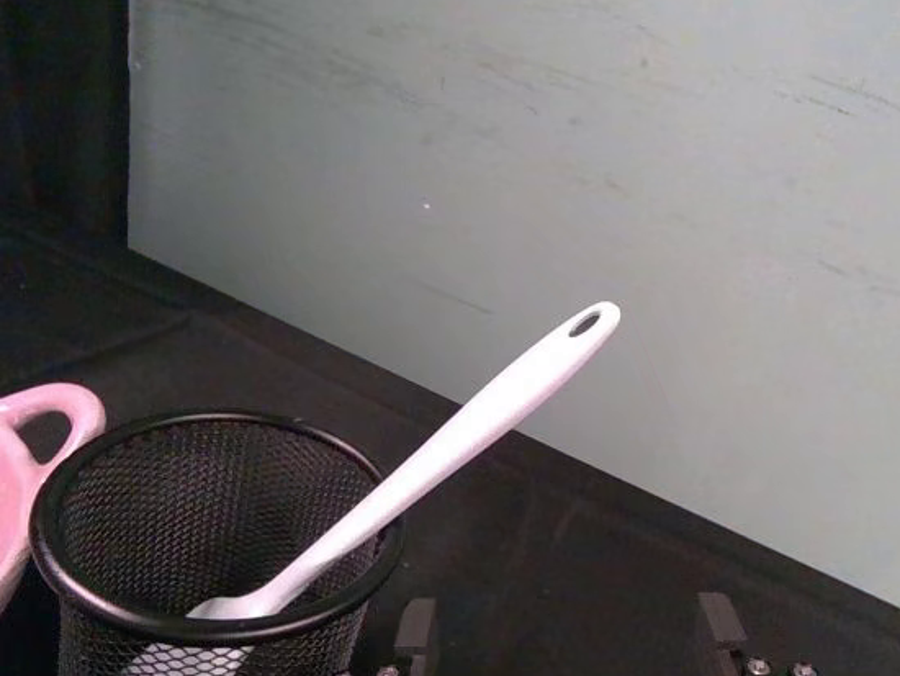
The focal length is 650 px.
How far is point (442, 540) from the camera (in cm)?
34.3
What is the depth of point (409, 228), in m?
0.76
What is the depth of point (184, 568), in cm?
21.4
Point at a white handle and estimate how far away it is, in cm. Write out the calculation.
Position in the image: (532, 378)
Edges: (255, 607), (618, 308)
Size in the image = sqrt((618 - 255)^2 + (607 - 308)^2) = 470 px
Real size: about 13.9 cm
Distance from the camera = focal length * real size / size in the image = 650 * 13.9 / 470 = 19.2 cm
